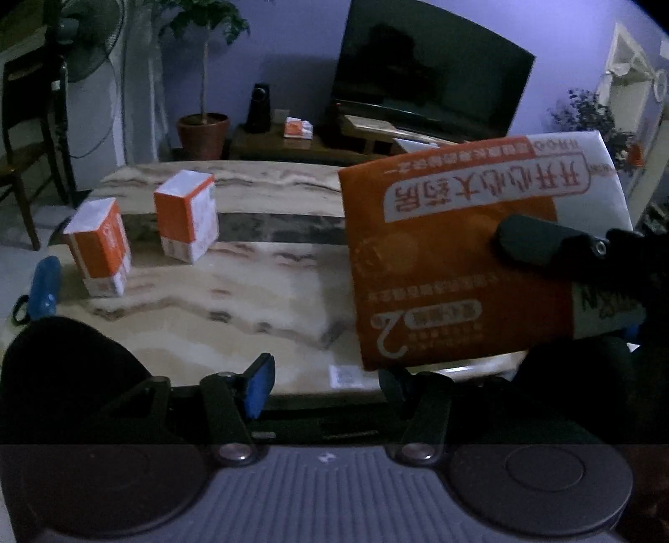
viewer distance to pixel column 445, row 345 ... 108 mm
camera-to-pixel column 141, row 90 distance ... 1028 mm
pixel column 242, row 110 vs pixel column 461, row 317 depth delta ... 1369 mm
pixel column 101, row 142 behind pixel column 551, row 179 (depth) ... 954 mm
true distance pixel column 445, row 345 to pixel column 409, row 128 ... 1568 mm
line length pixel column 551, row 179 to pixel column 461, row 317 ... 68 mm
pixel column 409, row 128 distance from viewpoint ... 1390 mm
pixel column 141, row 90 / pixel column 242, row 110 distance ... 602 mm
